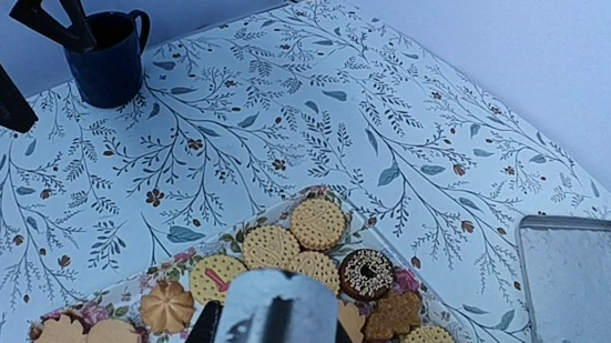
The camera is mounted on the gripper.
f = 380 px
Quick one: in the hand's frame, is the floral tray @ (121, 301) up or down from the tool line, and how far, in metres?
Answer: 0.155 m down
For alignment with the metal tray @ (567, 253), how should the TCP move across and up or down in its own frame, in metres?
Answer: 0.323 m right and 0.164 m down
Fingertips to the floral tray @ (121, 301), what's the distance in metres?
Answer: 0.224 m
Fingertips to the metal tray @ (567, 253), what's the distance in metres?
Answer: 0.390 m
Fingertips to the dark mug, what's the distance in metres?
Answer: 0.352 m
